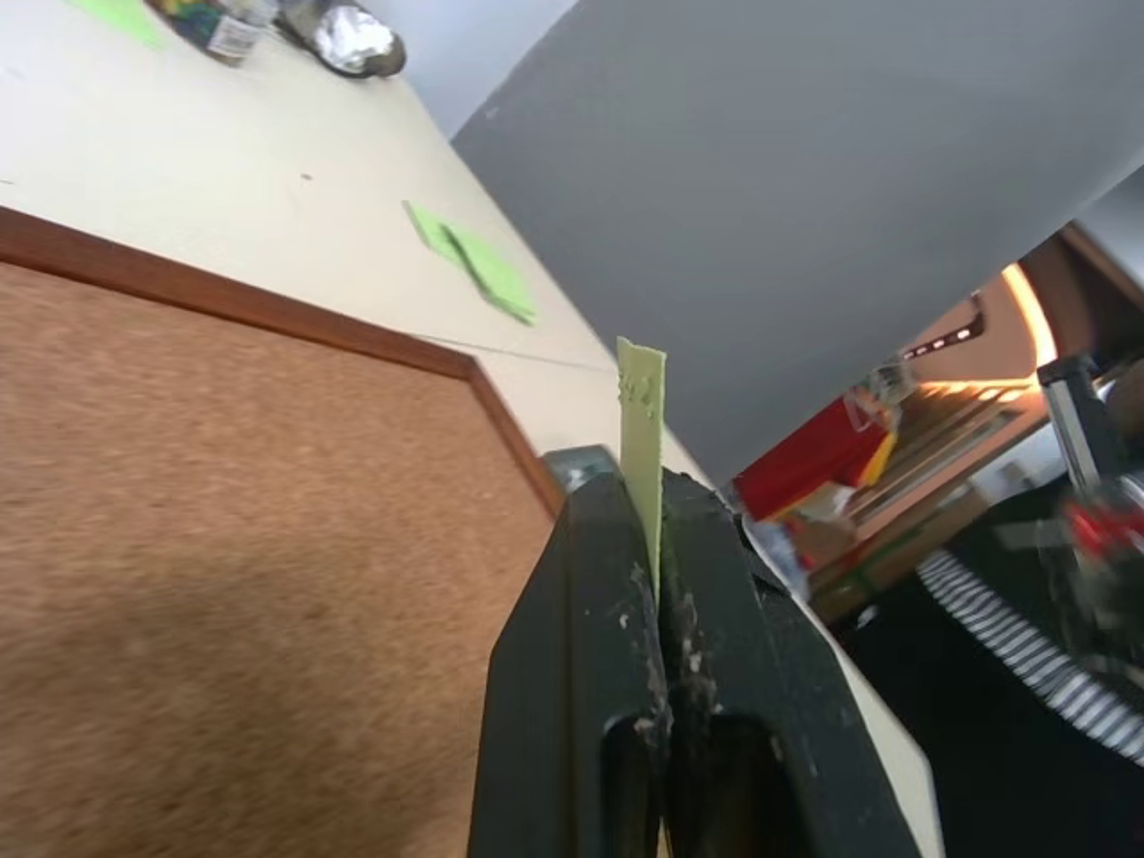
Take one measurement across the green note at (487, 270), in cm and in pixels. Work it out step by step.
True span ≈ 11.6 cm
Edge pixels: (413, 204), (535, 314)
Span in pixels = √((535 - 413)² + (314 - 204)²) = 164 px
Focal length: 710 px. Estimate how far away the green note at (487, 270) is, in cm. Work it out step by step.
Depth = focal length × true span / span in pixels = 710 × 11.6 / 164 = 50.2 cm
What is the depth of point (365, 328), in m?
0.282
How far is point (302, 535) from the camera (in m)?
0.179
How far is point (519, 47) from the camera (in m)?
0.807
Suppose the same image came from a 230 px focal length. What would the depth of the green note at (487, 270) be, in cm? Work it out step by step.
Depth = focal length × true span / span in pixels = 230 × 11.6 / 164 = 16.3 cm
